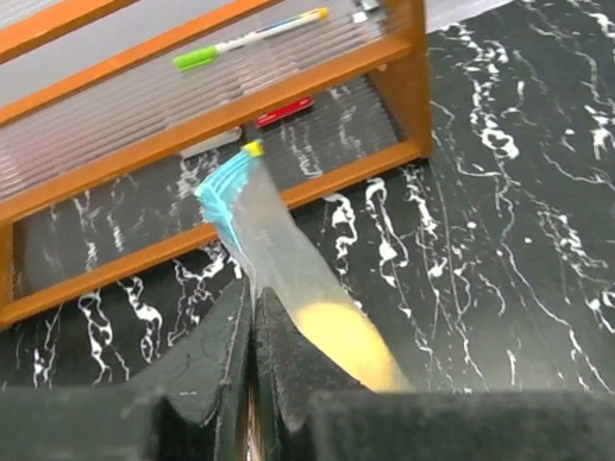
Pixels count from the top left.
Operator: Any idea how far the point at (97, 411) is from the point at (583, 359)?
(A) 47.3 cm (B) 28.2 cm
Robot: (A) 47.3 cm
Operator: Where along the depth axis is the point at (591, 192), counting from the camera?
(A) 94.8 cm (B) 50.7 cm
Robot: (B) 50.7 cm
Operator: How far is the point at (583, 359) from where the picture was taken?
(A) 10.7 cm (B) 21.8 cm (C) 44.1 cm
Robot: (C) 44.1 cm
Operator: Depth of the point at (49, 214) from the viewer?
(A) 97.7 cm (B) 42.4 cm (C) 64.4 cm
Robot: (C) 64.4 cm
Operator: From this vantage point, how far off is the point at (97, 411)?
(A) 8.4 cm (B) 3.4 cm (C) 5.4 cm
Robot: (B) 3.4 cm
Operator: which is deeper the point at (522, 53) or the point at (106, 369)
(A) the point at (522, 53) (B) the point at (106, 369)
Robot: (A) the point at (522, 53)
